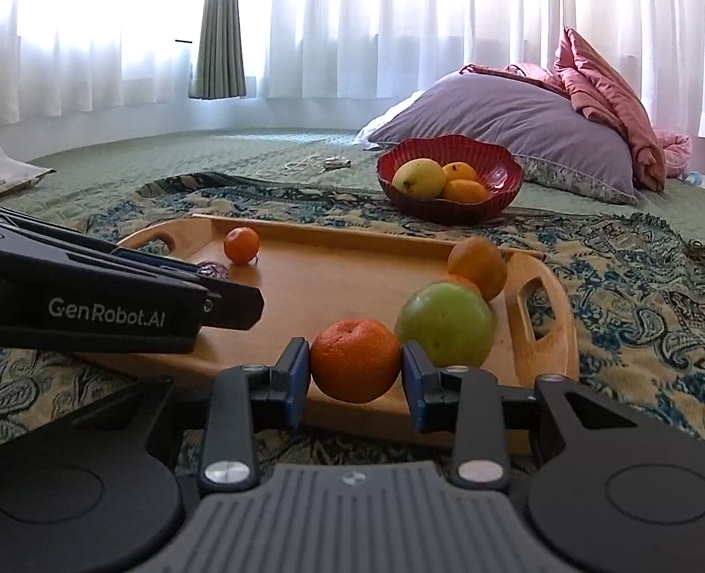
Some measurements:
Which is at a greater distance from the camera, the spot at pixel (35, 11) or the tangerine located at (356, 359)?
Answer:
The spot at pixel (35, 11).
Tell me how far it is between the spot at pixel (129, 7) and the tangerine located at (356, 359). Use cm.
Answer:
168.8 cm.
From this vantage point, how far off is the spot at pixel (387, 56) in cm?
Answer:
155.8 cm.
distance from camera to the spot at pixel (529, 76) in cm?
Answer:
110.4 cm.
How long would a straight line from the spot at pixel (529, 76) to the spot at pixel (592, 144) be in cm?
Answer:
43.3 cm.
